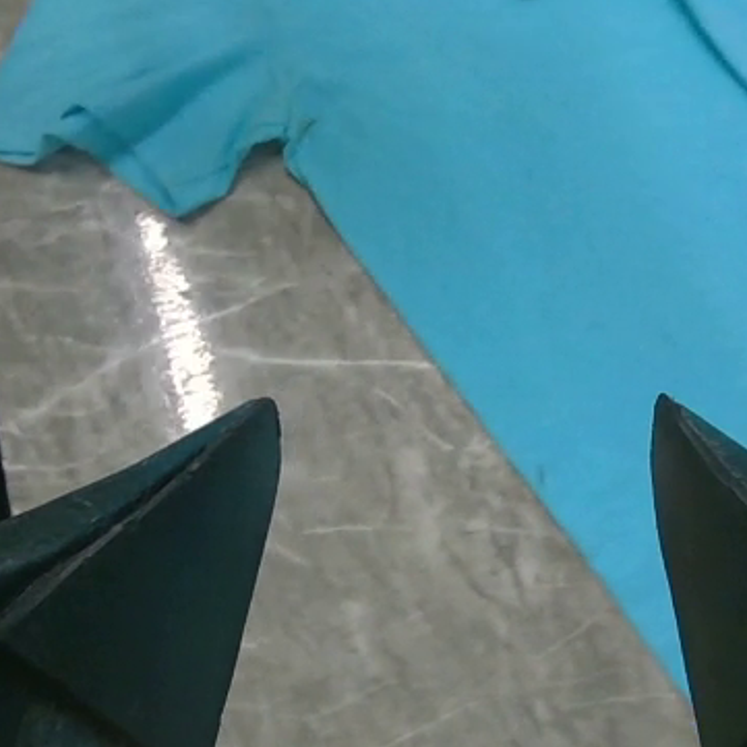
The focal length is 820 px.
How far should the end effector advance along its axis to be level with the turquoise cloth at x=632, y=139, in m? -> 0.258 metres
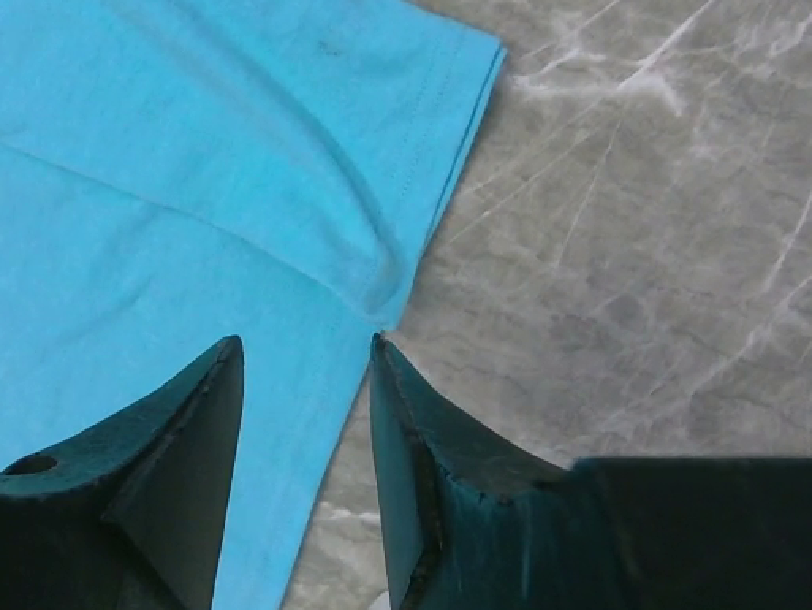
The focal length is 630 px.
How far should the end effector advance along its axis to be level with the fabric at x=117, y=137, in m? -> 0.107 metres
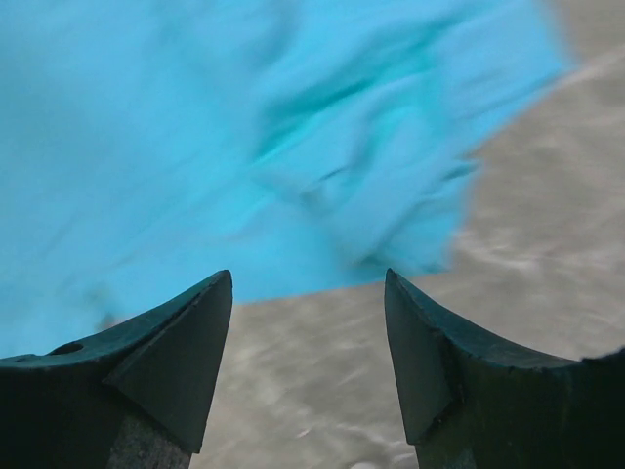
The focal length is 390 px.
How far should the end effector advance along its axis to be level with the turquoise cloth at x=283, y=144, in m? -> 0.135 metres
